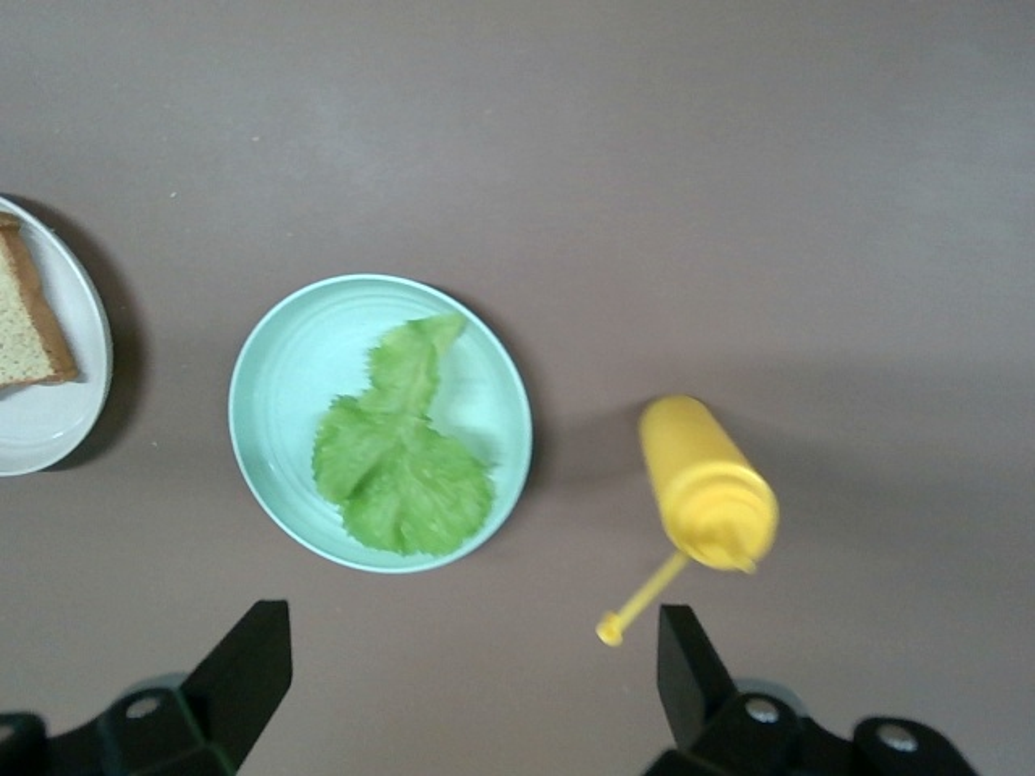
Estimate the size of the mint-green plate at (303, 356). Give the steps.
Real span ≈ 20.0 cm
Opposite edges: (230, 423), (531, 423)
Apparent span = 531 − 230 = 301 px
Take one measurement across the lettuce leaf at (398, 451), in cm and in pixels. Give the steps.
Real span ≈ 14.5 cm
Opposite edges: (380, 343), (415, 553)
Apparent span = √((415 − 380)² + (553 − 343)²) = 213 px
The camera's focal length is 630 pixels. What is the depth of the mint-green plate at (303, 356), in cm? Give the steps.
Distance from the camera = focal length × real span / apparent span = 630 × 20.0 / 301 = 41.9 cm
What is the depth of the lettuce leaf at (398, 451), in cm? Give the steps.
Distance from the camera = focal length × real span / apparent span = 630 × 14.5 / 213 = 42.9 cm
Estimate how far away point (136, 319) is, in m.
0.43
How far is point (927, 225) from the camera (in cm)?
35.9
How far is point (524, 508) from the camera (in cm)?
42.9
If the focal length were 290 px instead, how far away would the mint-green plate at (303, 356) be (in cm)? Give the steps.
Distance from the camera = focal length × real span / apparent span = 290 × 20.0 / 301 = 19.3 cm
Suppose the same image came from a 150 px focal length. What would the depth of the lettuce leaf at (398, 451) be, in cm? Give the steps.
Distance from the camera = focal length × real span / apparent span = 150 × 14.5 / 213 = 10.2 cm
